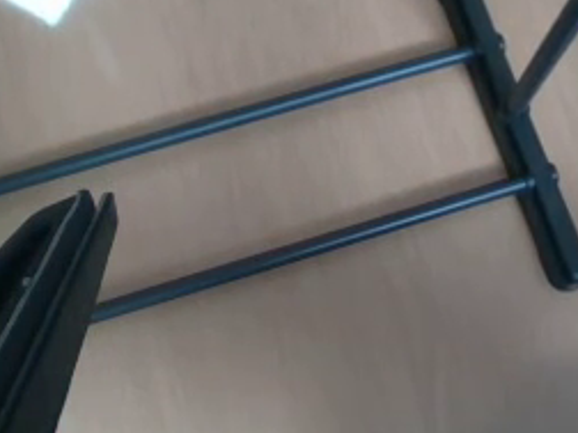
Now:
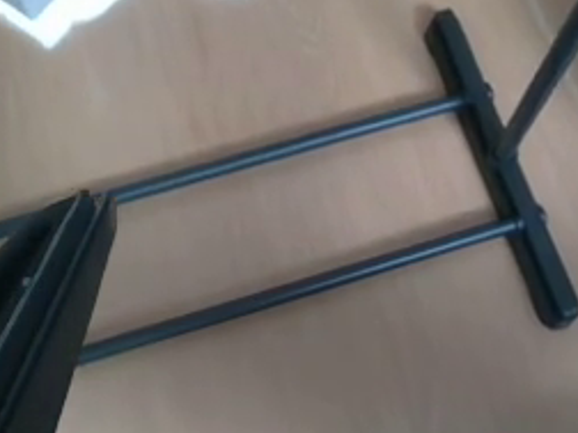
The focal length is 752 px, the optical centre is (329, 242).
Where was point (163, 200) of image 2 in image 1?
[160, 157]
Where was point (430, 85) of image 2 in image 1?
[438, 35]
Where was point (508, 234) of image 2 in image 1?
[517, 193]
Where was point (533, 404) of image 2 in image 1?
[540, 368]
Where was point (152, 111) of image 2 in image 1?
[146, 62]
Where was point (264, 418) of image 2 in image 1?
[266, 382]
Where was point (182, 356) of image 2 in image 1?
[181, 319]
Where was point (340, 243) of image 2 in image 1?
[344, 202]
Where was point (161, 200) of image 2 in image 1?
[157, 157]
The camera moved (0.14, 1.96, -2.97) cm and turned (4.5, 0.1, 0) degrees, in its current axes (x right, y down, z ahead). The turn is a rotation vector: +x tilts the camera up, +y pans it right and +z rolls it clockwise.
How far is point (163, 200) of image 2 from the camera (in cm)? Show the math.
Same point in image 1: (160, 157)
Lens distortion: small
Corrected for the turn = (160, 157) rotated by (-4.5, -0.1, 0) degrees = (160, 216)
Disparity in y = 216 - 200 = 16 px
Pixels from centre = 216 - 242 = -26 px
Depth = (focal length * move down - pixels from centre * move ahead) / disparity = (752 * 1.96 - (-26) * (-2.97)) / 16 = (1473.92 - 77.22) / 16 = 1396.7 / 16 = 87.3 cm
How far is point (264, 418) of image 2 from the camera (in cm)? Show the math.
Same point in image 1: (266, 382)
Lens distortion: small
Corrected for the turn = (266, 382) rotated by (-4.5, -0.1, 0) degrees = (264, 444)
Disparity in y = 444 - 418 = 26 px
Pixels from centre = 444 - 242 = 202 px
Depth = (focal length * move down - pixels from centre * move ahead) / disparity = (752 * 1.96 - 202 * (-2.97)) / 26 = (1473.92 - (-599.94)) / 26 = 2073.86 / 26 = 79.8 cm
